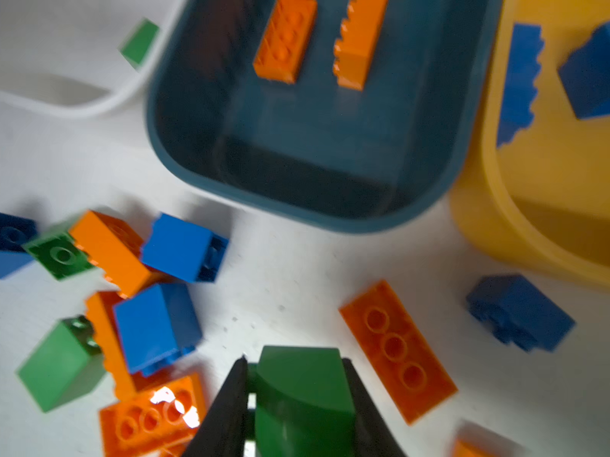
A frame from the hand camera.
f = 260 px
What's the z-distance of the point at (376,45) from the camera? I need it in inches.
It's 7.8 in away.
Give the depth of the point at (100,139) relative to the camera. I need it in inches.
The camera is 8.3 in from the point at (100,139).
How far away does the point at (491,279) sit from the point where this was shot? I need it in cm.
Roughly 15.6 cm.
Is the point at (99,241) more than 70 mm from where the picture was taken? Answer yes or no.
yes
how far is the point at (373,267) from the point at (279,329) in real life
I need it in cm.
My estimate is 7.3 cm.
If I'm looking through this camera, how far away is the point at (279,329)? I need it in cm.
The point at (279,329) sits about 17.1 cm away.
